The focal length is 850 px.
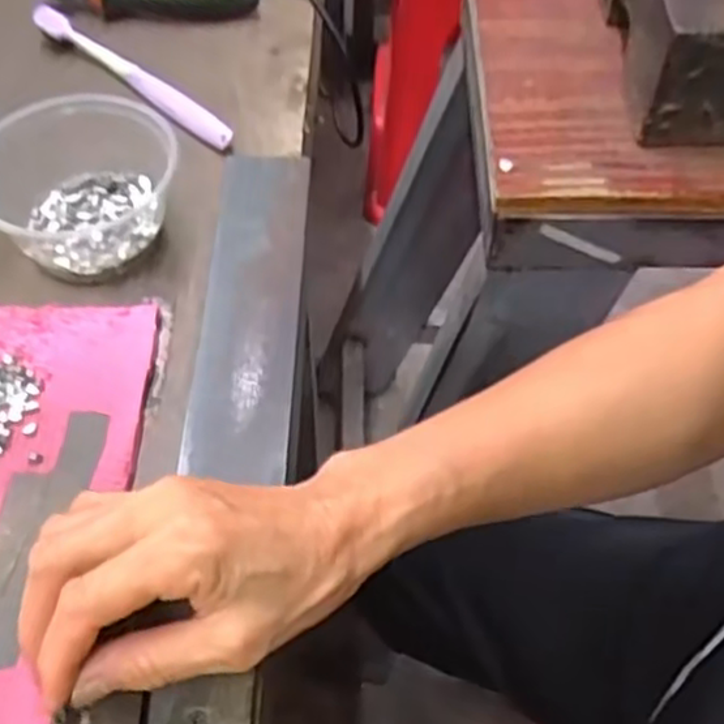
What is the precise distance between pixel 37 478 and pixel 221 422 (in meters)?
0.087

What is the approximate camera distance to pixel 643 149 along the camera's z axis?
1.899ft

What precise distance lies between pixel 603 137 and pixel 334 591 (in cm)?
39.8

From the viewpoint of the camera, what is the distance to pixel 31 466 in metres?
0.373

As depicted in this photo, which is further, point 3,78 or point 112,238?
point 3,78

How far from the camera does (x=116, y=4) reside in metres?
0.601

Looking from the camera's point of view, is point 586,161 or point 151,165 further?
point 586,161

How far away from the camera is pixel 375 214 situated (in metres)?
1.563

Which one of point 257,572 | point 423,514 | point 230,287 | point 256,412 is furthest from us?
point 230,287

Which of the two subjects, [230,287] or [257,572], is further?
[230,287]

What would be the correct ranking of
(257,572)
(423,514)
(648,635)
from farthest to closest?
1. (648,635)
2. (423,514)
3. (257,572)

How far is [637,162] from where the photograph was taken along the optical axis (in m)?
0.572

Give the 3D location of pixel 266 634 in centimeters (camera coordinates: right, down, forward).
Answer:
(-3.3, 9.6, 29.2)

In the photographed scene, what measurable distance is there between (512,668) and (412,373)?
2.524 feet

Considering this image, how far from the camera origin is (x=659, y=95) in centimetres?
55.3

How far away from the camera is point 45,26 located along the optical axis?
0.577 metres

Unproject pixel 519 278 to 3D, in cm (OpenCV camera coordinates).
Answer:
(10.9, -5.7, 60.9)

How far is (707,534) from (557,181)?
24.5 cm

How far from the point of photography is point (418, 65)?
1.400 meters

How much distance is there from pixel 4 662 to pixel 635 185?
1.482 ft

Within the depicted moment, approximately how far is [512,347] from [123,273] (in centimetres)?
31.5

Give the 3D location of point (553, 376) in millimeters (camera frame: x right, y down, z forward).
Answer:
(82, 7, 374)

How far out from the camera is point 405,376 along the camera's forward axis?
1321mm
